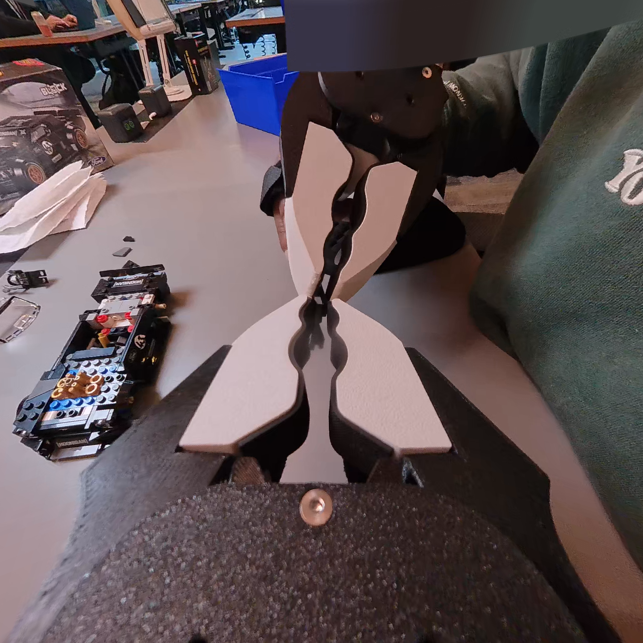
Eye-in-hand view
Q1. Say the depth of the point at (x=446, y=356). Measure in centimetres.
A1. ~22.5 cm.

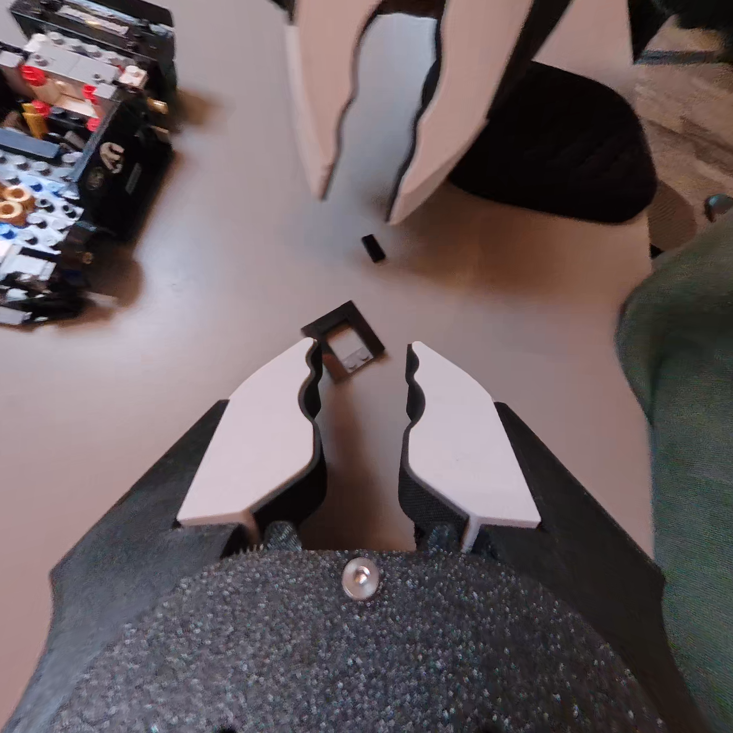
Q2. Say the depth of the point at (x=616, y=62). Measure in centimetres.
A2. ~29.5 cm.

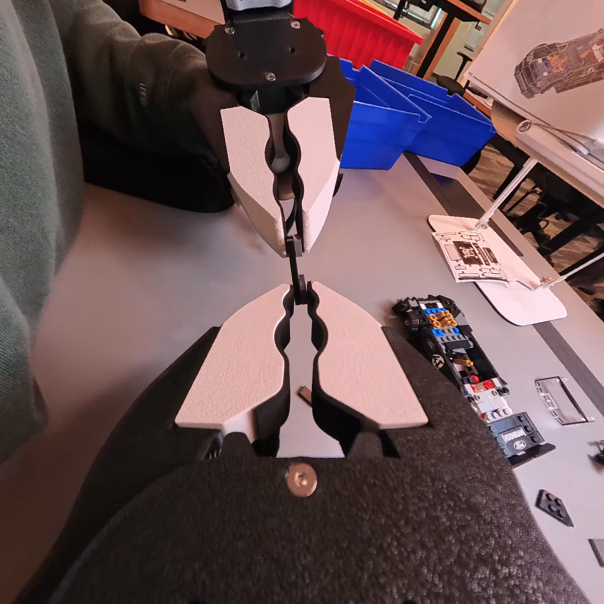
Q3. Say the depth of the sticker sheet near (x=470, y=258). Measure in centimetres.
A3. ~38.3 cm.

